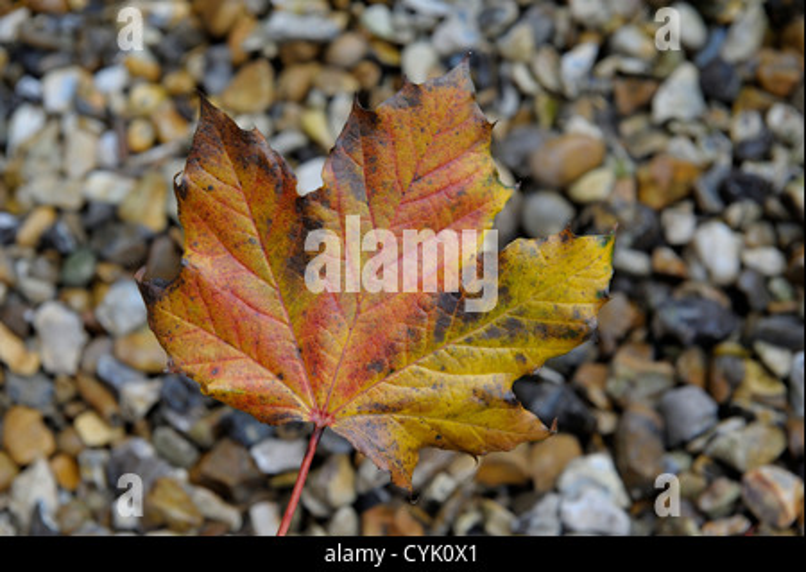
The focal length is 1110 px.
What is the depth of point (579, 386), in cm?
33.7
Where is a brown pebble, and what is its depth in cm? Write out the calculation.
Location: (566, 158)
Opposite edges: (532, 173), (604, 144)
Span in pixels = sqrt((604 - 532)**2 + (173 - 144)**2) = 78 px
Actual span ~ 2.5 cm
Distance = focal length * actual span / span in pixels = 1110 * 2.5 / 78 = 35.6 cm
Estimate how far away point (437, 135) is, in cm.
23.1
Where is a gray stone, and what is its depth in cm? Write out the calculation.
Location: (301, 26)
Opposite edges: (265, 26), (342, 27)
Span in pixels = sqrt((342 - 265)**2 + (27 - 26)**2) = 77 px
Actual span ~ 2.6 cm
Distance = focal length * actual span / span in pixels = 1110 * 2.6 / 77 = 37.5 cm
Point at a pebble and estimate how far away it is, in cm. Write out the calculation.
Location: (640, 449)
Opposite edges: (638, 497), (640, 404)
Span in pixels = sqrt((640 - 638)**2 + (497 - 404)**2) = 93 px
Actual span ~ 2.7 cm
Distance = focal length * actual span / span in pixels = 1110 * 2.7 / 93 = 32.2 cm
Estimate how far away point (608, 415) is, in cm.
33.5
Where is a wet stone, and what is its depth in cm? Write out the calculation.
Location: (694, 321)
Opposite edges: (654, 320), (738, 323)
Span in pixels = sqrt((738 - 654)**2 + (323 - 320)**2) = 84 px
Actual span ~ 2.6 cm
Distance = focal length * actual span / span in pixels = 1110 * 2.6 / 84 = 34.4 cm
